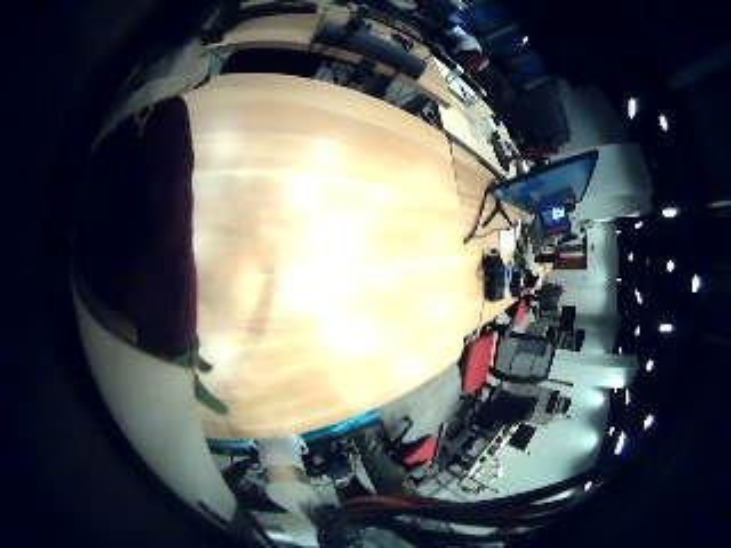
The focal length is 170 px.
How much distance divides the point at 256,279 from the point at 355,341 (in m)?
0.20

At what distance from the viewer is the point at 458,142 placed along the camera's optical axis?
0.64 meters

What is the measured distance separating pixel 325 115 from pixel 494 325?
1.59 metres

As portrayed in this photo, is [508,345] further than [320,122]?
Yes

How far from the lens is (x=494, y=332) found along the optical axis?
1.12m

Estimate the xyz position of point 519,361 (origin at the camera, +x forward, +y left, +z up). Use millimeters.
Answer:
(2838, -3249, -2606)

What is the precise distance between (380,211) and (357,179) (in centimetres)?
7.7

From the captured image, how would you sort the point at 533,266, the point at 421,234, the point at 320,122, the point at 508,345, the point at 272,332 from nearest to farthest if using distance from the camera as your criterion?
the point at 272,332 → the point at 320,122 → the point at 421,234 → the point at 533,266 → the point at 508,345

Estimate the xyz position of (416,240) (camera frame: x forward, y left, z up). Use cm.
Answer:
(38.5, -8.0, 2.3)

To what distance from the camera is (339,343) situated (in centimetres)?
27.6

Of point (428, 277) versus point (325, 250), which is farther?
point (428, 277)

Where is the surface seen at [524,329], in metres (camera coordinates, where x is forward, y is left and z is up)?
(2.988, -3.286, -1.815)

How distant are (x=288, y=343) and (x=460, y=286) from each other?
447 millimetres

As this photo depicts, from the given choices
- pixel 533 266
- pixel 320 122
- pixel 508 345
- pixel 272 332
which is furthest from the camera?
pixel 508 345

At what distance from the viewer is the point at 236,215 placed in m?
0.20

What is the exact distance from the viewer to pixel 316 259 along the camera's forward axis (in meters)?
0.27

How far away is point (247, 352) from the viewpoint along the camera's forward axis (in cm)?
19.4

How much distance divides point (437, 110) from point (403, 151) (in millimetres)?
446

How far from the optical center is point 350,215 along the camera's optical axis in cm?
30.3

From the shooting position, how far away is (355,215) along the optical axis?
0.31 meters

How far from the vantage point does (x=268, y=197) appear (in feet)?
0.75

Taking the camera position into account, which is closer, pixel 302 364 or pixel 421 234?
pixel 302 364

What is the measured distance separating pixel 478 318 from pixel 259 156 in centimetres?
83.4
